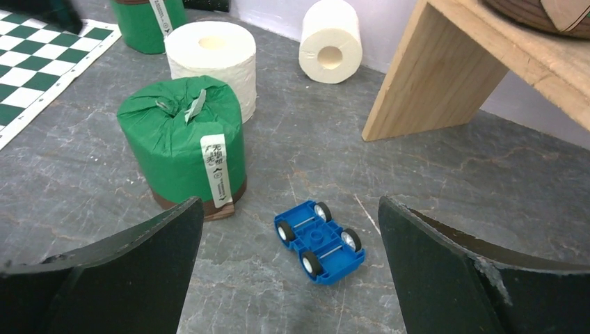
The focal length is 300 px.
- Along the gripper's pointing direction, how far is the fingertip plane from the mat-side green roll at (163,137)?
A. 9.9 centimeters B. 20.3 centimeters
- A
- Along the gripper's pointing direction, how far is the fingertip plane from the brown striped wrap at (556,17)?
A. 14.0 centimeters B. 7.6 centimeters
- A
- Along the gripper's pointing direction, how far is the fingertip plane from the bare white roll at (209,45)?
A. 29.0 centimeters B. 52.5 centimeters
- A
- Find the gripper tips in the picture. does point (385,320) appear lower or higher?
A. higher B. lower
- B
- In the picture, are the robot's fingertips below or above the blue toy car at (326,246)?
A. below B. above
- B
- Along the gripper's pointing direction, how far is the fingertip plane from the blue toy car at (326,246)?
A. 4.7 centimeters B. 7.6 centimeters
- A
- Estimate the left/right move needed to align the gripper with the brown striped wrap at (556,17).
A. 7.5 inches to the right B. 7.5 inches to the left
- A
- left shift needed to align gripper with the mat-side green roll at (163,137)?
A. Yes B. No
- A
